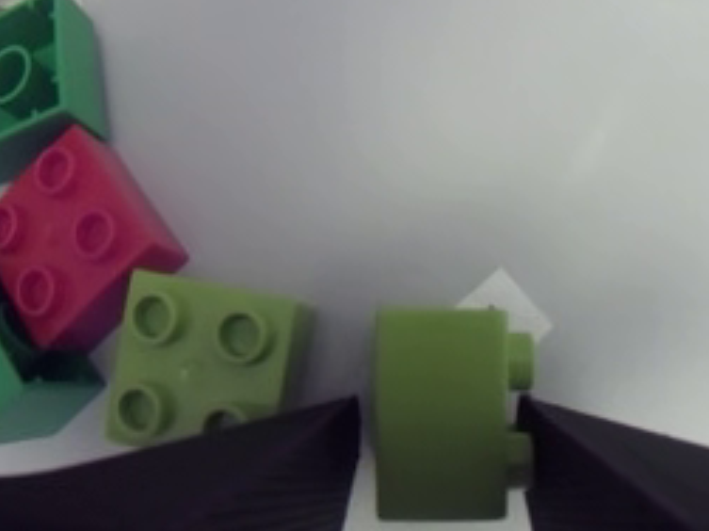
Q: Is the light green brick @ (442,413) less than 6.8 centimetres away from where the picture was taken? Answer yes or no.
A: no
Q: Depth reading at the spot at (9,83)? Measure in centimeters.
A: 12.4
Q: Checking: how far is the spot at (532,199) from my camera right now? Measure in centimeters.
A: 12.4
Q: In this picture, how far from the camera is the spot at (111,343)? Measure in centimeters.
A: 12.9
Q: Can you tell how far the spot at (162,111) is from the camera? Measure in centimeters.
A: 13.5
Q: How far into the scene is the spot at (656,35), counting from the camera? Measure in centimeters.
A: 12.6
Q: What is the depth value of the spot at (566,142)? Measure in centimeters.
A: 12.5
